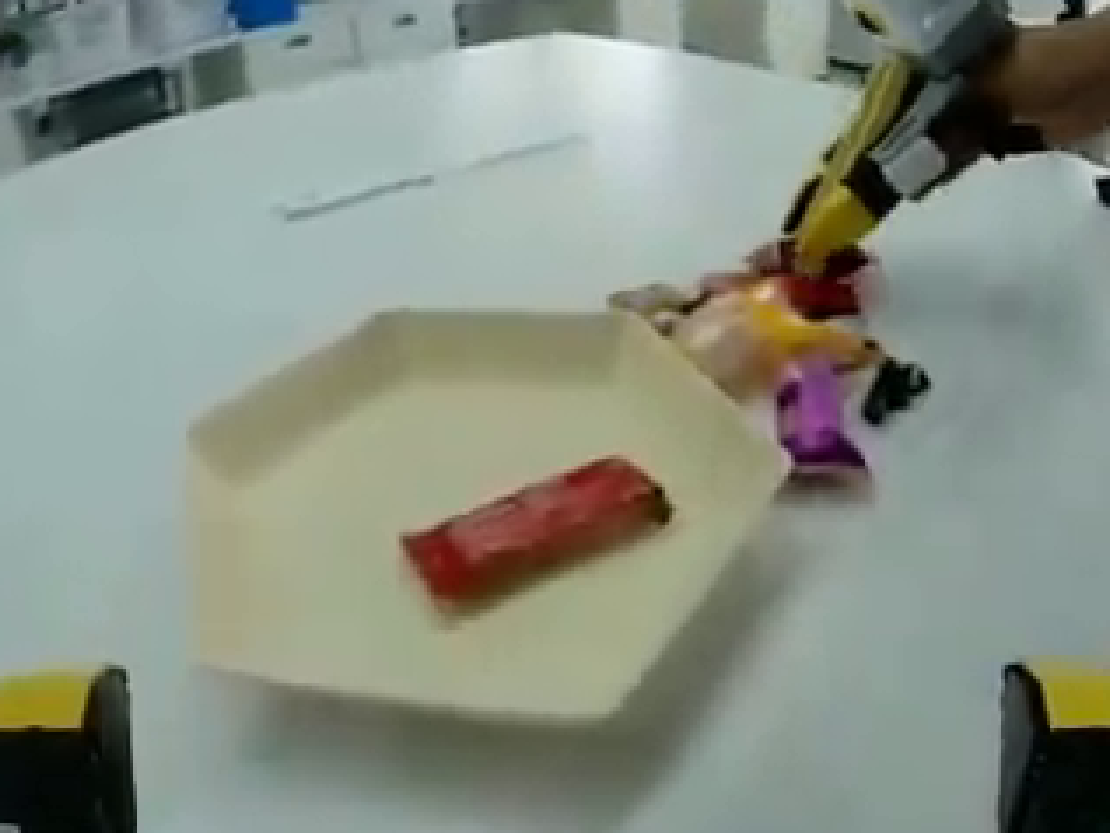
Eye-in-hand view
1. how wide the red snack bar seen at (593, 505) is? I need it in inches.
Around 1.1 in.
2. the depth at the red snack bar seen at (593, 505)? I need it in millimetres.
Around 246 mm.
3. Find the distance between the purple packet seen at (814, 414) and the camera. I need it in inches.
Around 11.2 in.
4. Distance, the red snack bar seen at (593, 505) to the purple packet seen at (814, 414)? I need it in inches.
Around 4.0 in.
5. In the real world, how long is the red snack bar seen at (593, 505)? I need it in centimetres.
Around 8.6 cm.
